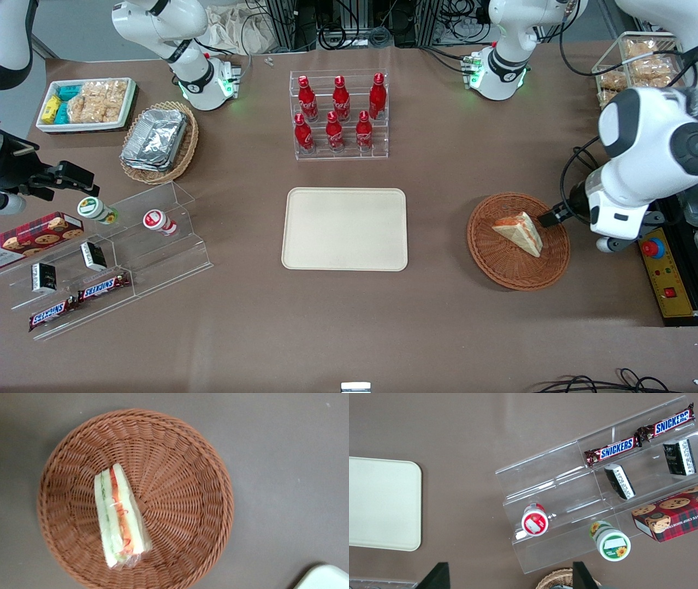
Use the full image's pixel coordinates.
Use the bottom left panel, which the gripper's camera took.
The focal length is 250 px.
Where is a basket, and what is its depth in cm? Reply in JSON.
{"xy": [195, 477], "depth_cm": 40.0}
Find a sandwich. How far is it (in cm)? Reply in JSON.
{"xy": [120, 516], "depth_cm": 33.0}
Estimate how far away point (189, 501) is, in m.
0.40
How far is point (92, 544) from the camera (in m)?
0.43
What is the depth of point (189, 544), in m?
0.42
